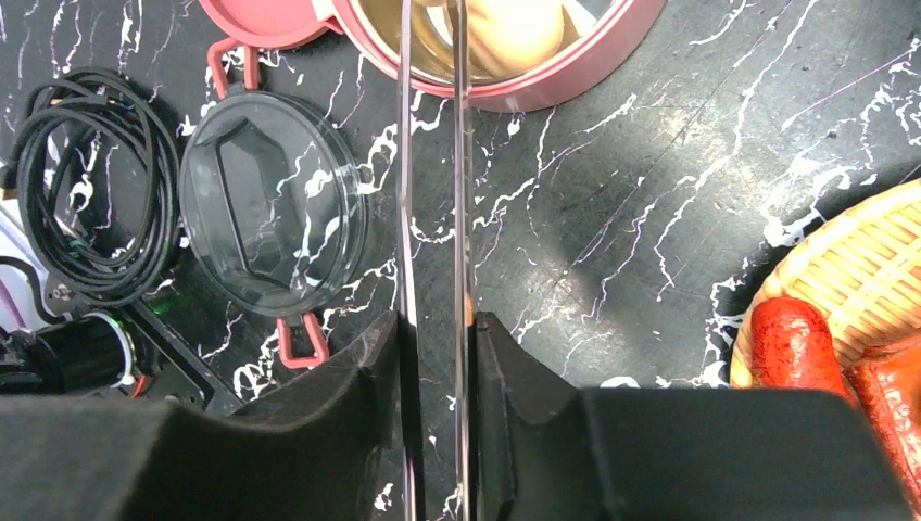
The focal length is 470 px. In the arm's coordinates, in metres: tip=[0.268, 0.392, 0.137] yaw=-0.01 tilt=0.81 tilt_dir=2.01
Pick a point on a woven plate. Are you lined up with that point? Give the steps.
Woven plate: at (852, 268)
Where the gripper would land if it went straight down: (532, 265)
Gap right in the image ≈ 0.136 m
Gap up in the image ≈ 0.010 m
Image right, in the arm's axes = (cos(yaw), sin(yaw)) = (cos(-0.01), sin(-0.01)) = (1.000, -0.010)
Image up, in the arm's axes = (-sin(yaw), cos(yaw)) = (0.010, 1.000)
Move = gap right · image right + gap up · image up = 0.136 · (1.000, -0.010) + 0.010 · (0.010, 1.000) = (0.136, 0.009) m
New position = tip + move = (0.268, 0.392) + (0.136, 0.009) = (0.404, 0.401) m
Length of the move = √(0.136² + 0.009²) = 0.136 m
Lined up (within 0.02 m)? 0.136 ≥ 0.02, so no
